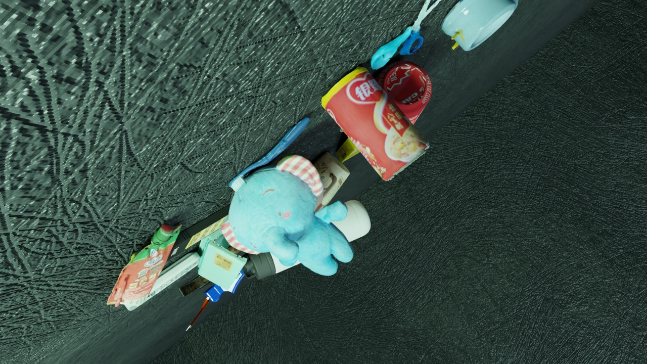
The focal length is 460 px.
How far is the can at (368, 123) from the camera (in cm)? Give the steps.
Edges: (339, 80), (409, 164)
True size across the view ≈ 12.7 cm
Size in the image = √((409 - 339)² + (164 - 80)²) = 109 px
Depth = focal length × true size / size in the image = 460 × 12.7 / 109 = 53.6 cm
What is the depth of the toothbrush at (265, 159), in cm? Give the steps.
Edges: (231, 188), (309, 119)
True size across the view ≈ 12.6 cm
Size in the image = √((309 - 231)² + (188 - 119)²) = 104 px
Depth = focal length × true size / size in the image = 460 × 12.6 / 104 = 55.7 cm
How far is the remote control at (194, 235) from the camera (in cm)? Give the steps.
Edges: (170, 254), (228, 210)
True size across the view ≈ 10.6 cm
Size in the image = √((228 - 170)² + (254 - 210)²) = 73 px
Depth = focal length × true size / size in the image = 460 × 10.6 / 73 = 66.8 cm
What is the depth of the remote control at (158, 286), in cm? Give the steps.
Edges: (125, 307), (199, 255)
True size across the view ≈ 14.7 cm
Size in the image = √((199 - 125)² + (307 - 255)²) = 90 px
Depth = focal length × true size / size in the image = 460 × 14.7 / 90 = 75.1 cm
